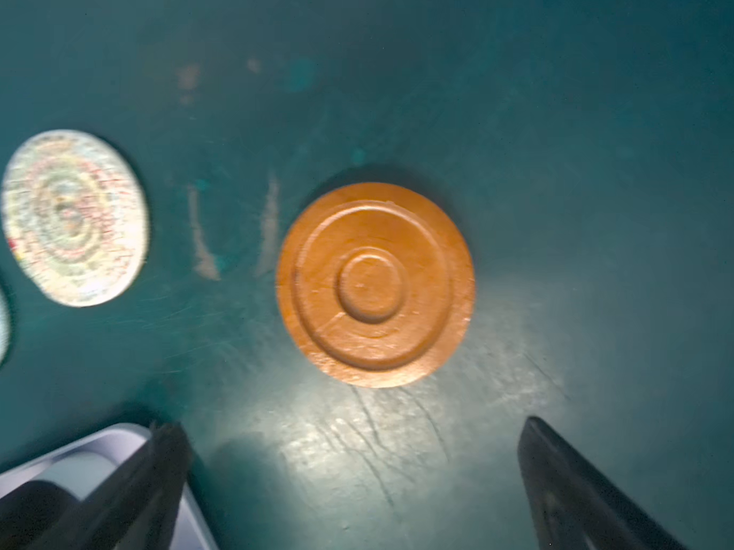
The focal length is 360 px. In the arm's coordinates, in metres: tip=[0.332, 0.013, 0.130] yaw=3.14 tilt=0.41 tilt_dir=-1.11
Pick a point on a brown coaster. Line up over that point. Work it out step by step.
Brown coaster: at (375, 265)
Going straight down, the gripper lands at: (377, 309)
Offset right in the picture ≈ -0.002 m
Offset up in the picture ≈ 0.024 m
Picture right, in the arm's axes = (cos(yaw), sin(yaw)) = (cos(3.14), sin(3.14)) = (-1.000, 0.002)
Picture up, in the arm's axes = (-sin(yaw), cos(yaw)) = (-0.002, -1.000)
Move = offset right × picture right + offset up × picture up = -0.002 × (-1.000, 0.002) + 0.024 × (-0.002, -1.000) = (0.002, -0.024) m
New position = tip + move = (0.332, 0.013) + (0.002, -0.024) = (0.334, -0.011) m
Distance to move = √(0.002² + (-0.024)²) = 0.024 m
Already lined up (within 0.02 m)? 0.024 ≥ 0.02, so no
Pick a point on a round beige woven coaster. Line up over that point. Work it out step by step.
Round beige woven coaster: at (72, 201)
Going straight down, the gripper lands at: (377, 309)
Offset right in the picture ≈ -0.195 m
Offset up in the picture ≈ 0.057 m
Picture right, in the arm's axes = (cos(yaw), sin(yaw)) = (cos(3.14), sin(3.14)) = (-1.000, 0.002)
Picture up, in the arm's axes = (-sin(yaw), cos(yaw)) = (-0.002, -1.000)
Move = offset right × picture right + offset up × picture up = -0.195 × (-1.000, 0.002) + 0.057 × (-0.002, -1.000) = (0.195, -0.057) m
New position = tip + move = (0.332, 0.013) + (0.195, -0.057) = (0.527, -0.044) m
Distance to move = √(0.195² + (-0.057)²) = 0.203 m
Already lined up (within 0.02 m)? 0.203 ≥ 0.02, so no
